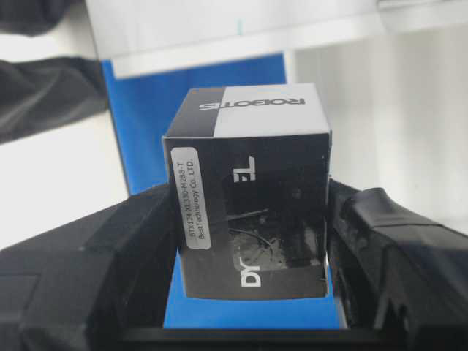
check: width of the box < 3 inches?
A: No B: Yes
Answer: B
How far from the camera would you say the box is?
A: 3 inches B: 5 inches
Answer: B
Give me a length estimate for the box.
A: 2 inches B: 5 inches C: 3 inches
Answer: C
